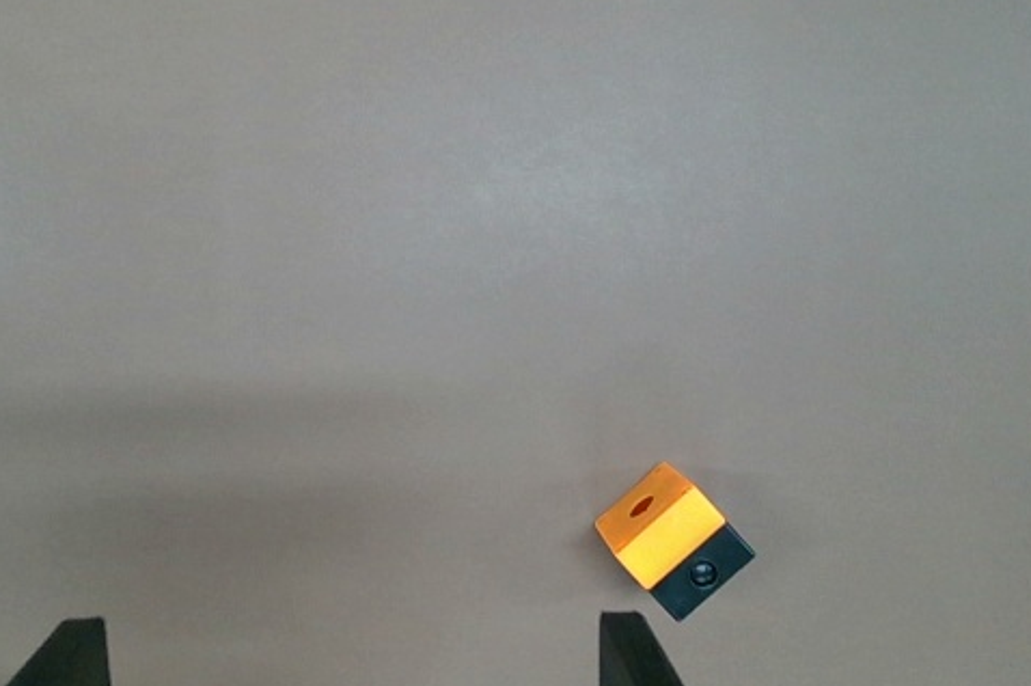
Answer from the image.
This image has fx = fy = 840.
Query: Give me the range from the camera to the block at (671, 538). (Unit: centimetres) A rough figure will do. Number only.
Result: 56
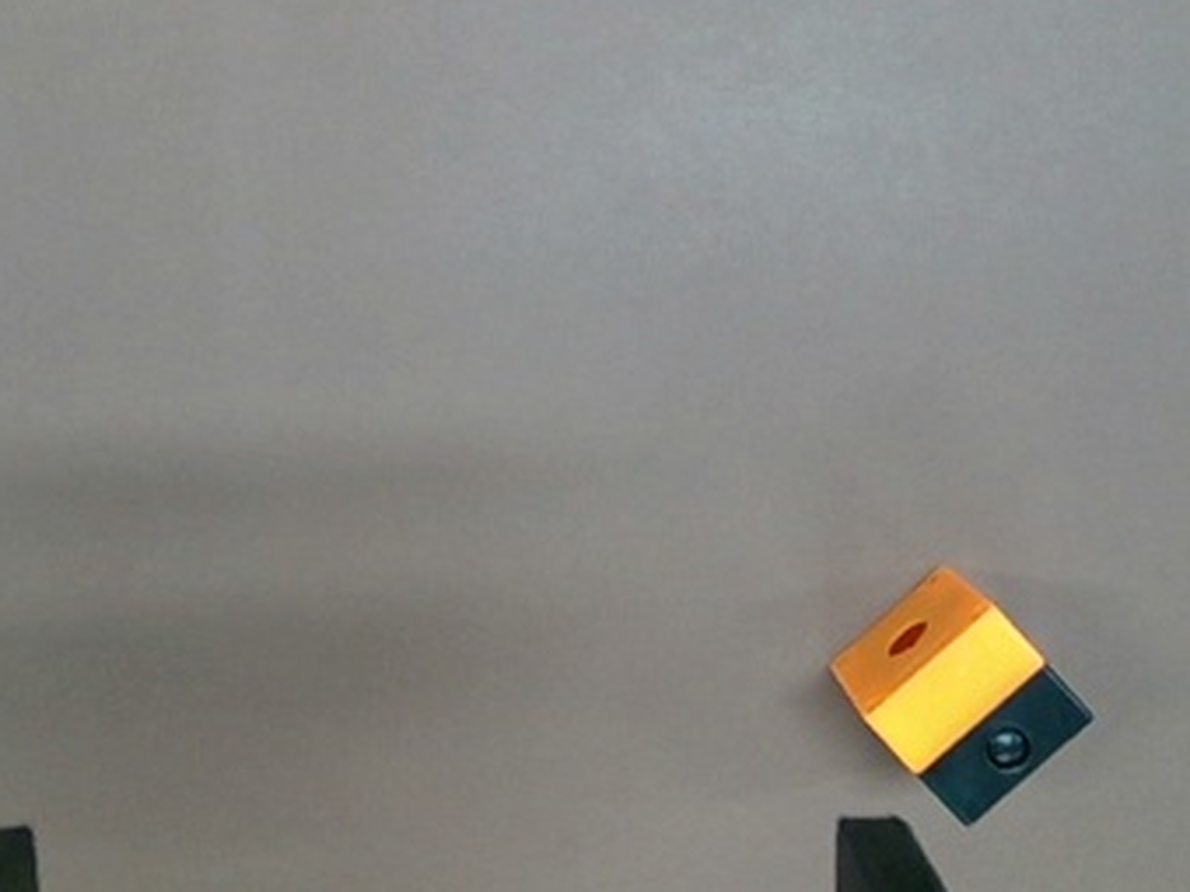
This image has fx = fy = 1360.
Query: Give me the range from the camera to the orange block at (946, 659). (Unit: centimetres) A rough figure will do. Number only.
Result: 56
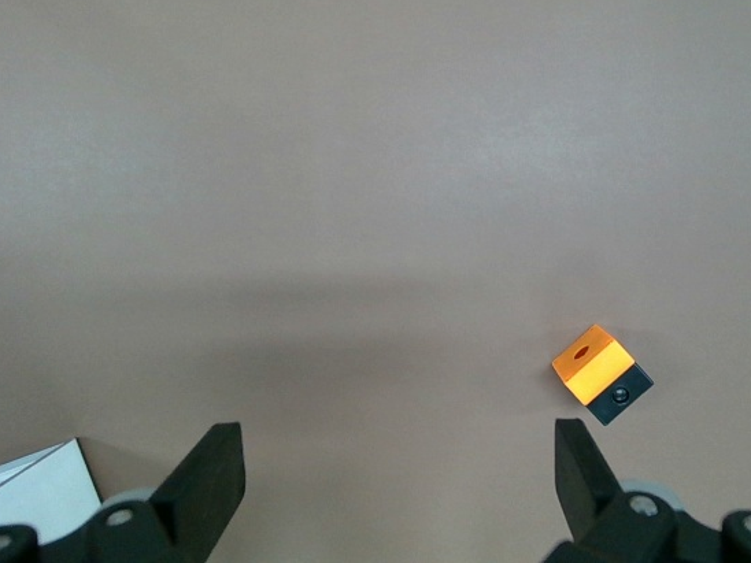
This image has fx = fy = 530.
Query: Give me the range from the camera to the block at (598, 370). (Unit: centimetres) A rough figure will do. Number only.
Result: 56
